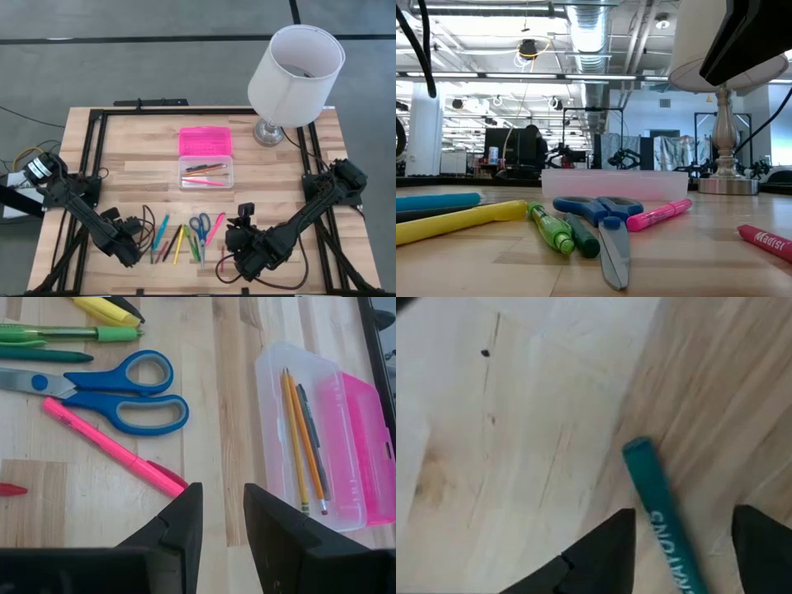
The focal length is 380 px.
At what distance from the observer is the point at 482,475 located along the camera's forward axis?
0.375 feet

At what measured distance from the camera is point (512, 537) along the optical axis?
0.119 metres

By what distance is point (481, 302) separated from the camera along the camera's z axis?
0.310 ft

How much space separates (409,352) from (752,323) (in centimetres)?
8.5

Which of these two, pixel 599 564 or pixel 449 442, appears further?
pixel 449 442

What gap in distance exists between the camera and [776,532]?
0.080m

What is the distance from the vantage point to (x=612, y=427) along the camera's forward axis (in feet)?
0.310

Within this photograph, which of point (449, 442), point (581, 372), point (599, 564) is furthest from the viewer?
point (449, 442)

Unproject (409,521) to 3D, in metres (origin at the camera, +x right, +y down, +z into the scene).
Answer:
(-0.058, 0.025, 0.131)

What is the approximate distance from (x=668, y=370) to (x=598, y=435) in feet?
0.080

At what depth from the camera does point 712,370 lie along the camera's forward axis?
81 millimetres

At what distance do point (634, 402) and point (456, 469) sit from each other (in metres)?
0.058

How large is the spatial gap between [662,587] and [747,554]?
0.101ft

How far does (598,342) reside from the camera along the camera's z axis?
0.289ft

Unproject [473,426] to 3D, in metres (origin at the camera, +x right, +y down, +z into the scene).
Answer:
(-0.032, -0.005, 0.109)

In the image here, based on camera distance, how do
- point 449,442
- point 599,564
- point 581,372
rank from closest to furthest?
point 599,564
point 581,372
point 449,442

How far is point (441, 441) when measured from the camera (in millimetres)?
114

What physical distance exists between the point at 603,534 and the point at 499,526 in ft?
0.151

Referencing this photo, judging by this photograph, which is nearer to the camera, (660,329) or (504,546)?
(660,329)

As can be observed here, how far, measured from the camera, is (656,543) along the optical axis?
10.4 centimetres

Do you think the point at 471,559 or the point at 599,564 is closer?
the point at 599,564

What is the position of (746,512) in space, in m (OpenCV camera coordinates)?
(0.039, 0.017, 0.092)

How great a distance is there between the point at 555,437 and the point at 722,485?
4.4 centimetres
